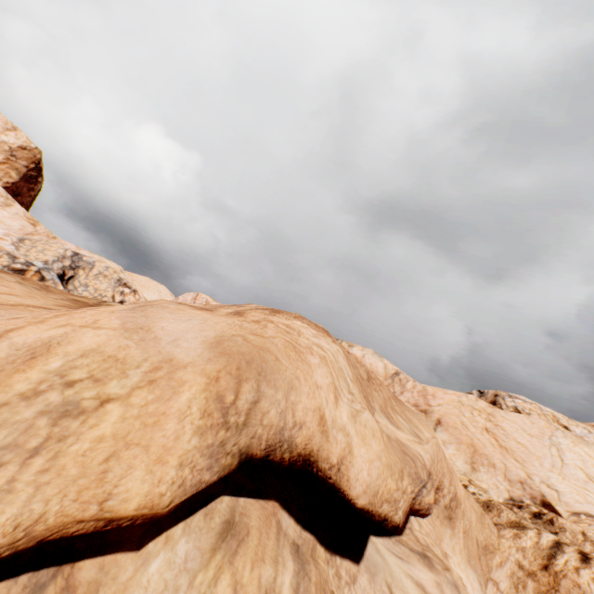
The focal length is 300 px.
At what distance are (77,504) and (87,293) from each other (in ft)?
120

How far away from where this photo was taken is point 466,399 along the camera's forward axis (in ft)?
90.7

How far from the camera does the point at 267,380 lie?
421 centimetres

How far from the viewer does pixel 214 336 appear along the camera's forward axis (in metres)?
4.33

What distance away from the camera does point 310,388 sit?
4785 millimetres

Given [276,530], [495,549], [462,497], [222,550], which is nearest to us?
[222,550]

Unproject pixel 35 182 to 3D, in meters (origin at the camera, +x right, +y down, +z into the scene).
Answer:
(-49.04, -21.52, 55.75)

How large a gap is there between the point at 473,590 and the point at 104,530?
979 cm

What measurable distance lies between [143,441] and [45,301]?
461 cm

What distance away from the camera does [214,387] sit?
365cm

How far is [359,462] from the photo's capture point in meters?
4.85

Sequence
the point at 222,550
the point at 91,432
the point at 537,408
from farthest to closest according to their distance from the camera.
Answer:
the point at 537,408
the point at 222,550
the point at 91,432

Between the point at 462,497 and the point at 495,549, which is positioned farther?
the point at 495,549

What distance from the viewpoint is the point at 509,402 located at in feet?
232

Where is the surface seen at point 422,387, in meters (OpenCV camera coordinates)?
(12.80, 9.21, 30.23)

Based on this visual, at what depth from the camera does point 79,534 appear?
263cm

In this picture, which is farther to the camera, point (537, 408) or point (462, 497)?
point (537, 408)

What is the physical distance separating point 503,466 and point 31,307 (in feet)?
88.7

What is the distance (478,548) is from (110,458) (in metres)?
11.8

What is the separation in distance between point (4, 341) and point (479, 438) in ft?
93.0

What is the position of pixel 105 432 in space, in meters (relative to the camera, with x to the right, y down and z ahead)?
(-1.85, 1.31, 2.87)

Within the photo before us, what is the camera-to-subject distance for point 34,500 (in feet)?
8.02

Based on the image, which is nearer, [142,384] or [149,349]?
[142,384]
